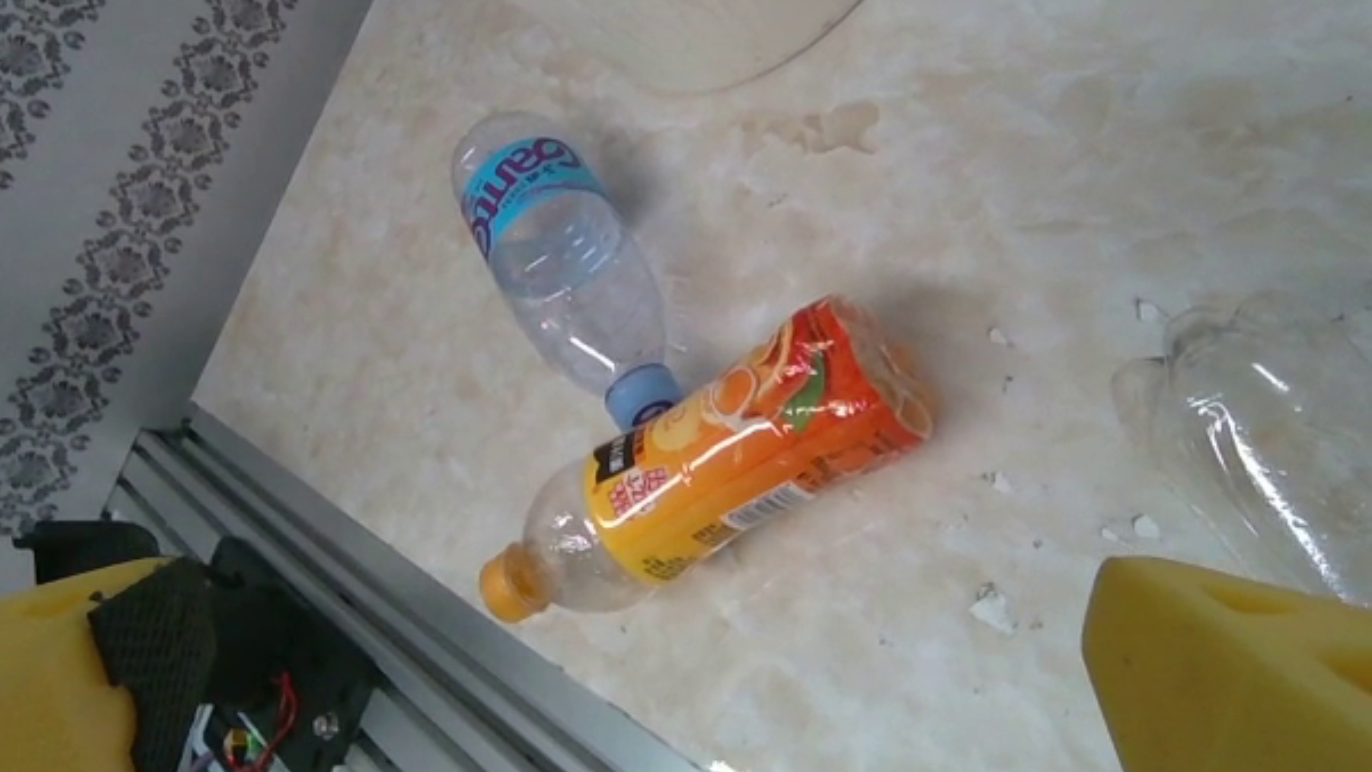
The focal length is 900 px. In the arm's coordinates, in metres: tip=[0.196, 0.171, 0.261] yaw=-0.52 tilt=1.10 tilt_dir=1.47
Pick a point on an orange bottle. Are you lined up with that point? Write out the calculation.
Orange bottle: at (827, 400)
Spot straight below the gripper: (1162, 693)
Offset right in the image ≈ -0.071 m
Offset up in the image ≈ 0.091 m
Image right, in the arm's axes = (cos(yaw), sin(yaw)) = (cos(-0.52), sin(-0.52)) = (0.868, -0.497)
Image up, in the arm's axes = (-sin(yaw), cos(yaw)) = (0.497, 0.868)
Move = offset right × image right + offset up × image up = -0.071 × (0.868, -0.497) + 0.091 × (0.497, 0.868) = (-0.016, 0.114) m
Target = tip + move = (0.196, 0.171) + (-0.016, 0.114) = (0.180, 0.285) m
Distance to move = √((-0.016)² + 0.114²) = 0.115 m
Lined up (within 0.02 m)? 0.115 ≥ 0.02, so no
